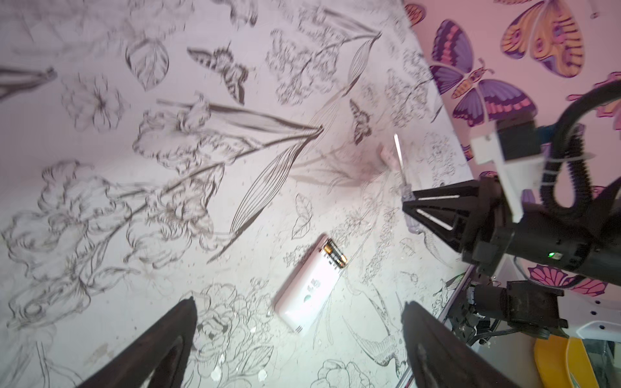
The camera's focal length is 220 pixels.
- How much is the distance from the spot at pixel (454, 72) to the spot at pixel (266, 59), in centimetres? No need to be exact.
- Around 59 centimetres, point to point.
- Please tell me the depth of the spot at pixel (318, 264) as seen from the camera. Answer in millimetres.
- Maybe 318 millimetres.
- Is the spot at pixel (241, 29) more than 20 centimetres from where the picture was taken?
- Yes
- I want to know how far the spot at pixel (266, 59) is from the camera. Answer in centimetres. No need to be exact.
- Roughly 36 centimetres.
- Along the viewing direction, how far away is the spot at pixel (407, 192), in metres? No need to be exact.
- Approximately 0.29 metres.
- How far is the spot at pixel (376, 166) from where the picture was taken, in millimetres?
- Its depth is about 443 millimetres.
